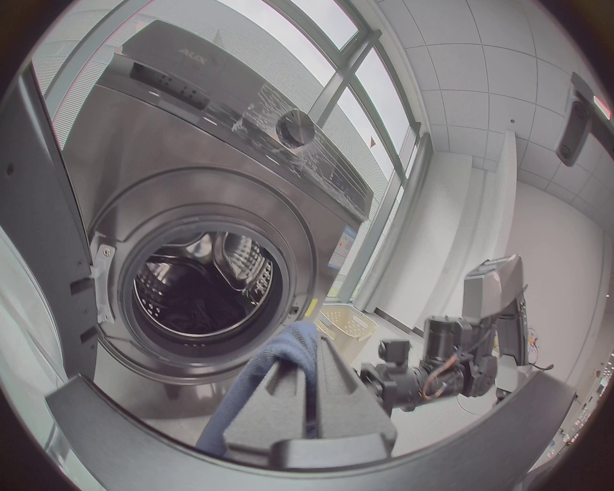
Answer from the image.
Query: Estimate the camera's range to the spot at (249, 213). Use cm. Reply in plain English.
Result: 25.3 cm from the camera.
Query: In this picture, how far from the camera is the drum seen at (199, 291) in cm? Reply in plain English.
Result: Around 42.2 cm.
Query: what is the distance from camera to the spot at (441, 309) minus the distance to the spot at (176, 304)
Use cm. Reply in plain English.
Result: It's 146.5 cm farther away.
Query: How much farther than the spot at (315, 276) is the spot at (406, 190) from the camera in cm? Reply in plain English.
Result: Roughly 167.0 cm farther from the camera.
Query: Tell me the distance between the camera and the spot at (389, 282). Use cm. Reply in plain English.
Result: Close to 221.4 cm.
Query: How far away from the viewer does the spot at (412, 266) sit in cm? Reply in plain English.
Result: Maybe 208.2 cm.
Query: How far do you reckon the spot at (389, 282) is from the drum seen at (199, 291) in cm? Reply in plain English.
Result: It's about 236.9 cm.
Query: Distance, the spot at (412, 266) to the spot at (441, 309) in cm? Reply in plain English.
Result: Approximately 76.3 cm.
